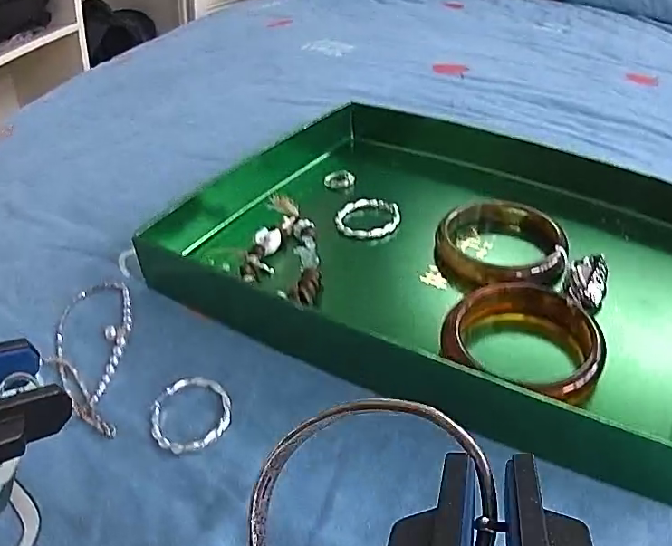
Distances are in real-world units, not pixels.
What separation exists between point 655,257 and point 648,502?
0.585 ft

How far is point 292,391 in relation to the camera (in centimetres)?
24.7

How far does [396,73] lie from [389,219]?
0.310 meters

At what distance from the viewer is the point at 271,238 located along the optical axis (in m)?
0.322

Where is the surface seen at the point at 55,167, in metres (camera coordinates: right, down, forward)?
(-0.277, -0.103, 0.488)

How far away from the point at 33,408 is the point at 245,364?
11.7cm

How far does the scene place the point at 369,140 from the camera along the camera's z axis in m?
0.441

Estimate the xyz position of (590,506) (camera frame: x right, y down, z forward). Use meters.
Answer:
(0.093, 0.089, 0.182)

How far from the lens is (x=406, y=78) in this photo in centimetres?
57.5

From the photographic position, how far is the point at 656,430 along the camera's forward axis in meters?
0.204

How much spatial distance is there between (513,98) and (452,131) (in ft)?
0.578

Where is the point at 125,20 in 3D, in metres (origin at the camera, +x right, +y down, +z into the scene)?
(-0.653, -0.723, 1.433)

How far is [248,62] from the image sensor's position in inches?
26.46

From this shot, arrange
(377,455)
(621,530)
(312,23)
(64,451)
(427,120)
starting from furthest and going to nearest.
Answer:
(312,23) → (427,120) → (64,451) → (377,455) → (621,530)

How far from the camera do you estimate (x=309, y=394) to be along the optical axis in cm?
24.5

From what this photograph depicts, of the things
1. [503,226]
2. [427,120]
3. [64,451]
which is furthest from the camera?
[427,120]

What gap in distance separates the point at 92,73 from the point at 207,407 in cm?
73.5

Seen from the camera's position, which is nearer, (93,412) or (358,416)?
(358,416)

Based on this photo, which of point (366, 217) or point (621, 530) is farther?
point (366, 217)

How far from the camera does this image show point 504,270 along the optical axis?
0.280m

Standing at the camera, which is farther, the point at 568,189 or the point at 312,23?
the point at 312,23

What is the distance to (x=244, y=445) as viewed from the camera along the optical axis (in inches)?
8.93

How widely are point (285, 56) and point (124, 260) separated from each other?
17.09 inches
